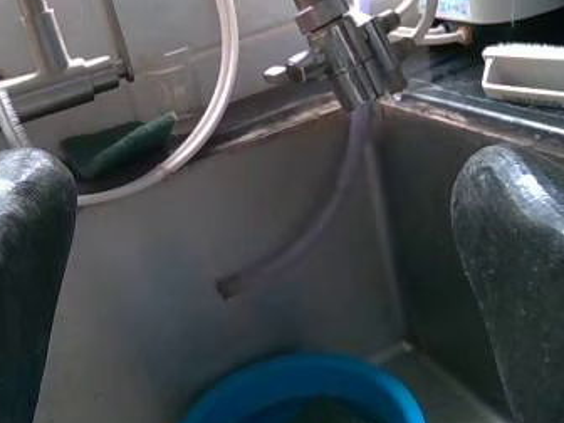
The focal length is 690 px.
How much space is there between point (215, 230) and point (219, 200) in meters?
0.02

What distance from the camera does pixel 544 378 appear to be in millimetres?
79

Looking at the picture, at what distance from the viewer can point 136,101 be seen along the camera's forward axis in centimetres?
44.0

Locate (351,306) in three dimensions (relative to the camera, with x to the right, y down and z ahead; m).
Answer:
(0.052, 0.071, 0.523)

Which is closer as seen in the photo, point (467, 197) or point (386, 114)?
point (467, 197)

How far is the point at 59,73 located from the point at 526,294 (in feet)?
1.21

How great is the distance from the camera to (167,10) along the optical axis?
44.8 cm

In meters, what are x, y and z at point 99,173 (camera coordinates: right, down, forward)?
(-0.114, -0.024, 0.407)

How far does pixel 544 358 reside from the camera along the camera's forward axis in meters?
0.08

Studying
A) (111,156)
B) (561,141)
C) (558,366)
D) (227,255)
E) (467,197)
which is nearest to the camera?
(558,366)

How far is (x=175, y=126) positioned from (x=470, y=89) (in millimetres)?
188

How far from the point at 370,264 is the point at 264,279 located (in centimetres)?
8.8

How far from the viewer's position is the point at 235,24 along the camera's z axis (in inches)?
18.10

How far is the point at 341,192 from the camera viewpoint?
0.49 metres

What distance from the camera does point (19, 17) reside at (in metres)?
0.42

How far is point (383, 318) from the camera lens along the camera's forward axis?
539mm

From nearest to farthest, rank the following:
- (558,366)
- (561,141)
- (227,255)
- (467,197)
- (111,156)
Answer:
(558,366), (467,197), (561,141), (111,156), (227,255)

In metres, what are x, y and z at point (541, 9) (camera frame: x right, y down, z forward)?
(0.156, -0.123, 0.405)

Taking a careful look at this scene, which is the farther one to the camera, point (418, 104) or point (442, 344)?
point (442, 344)

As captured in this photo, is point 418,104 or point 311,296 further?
point 311,296

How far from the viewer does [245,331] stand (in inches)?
19.30

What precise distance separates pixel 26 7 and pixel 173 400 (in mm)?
286
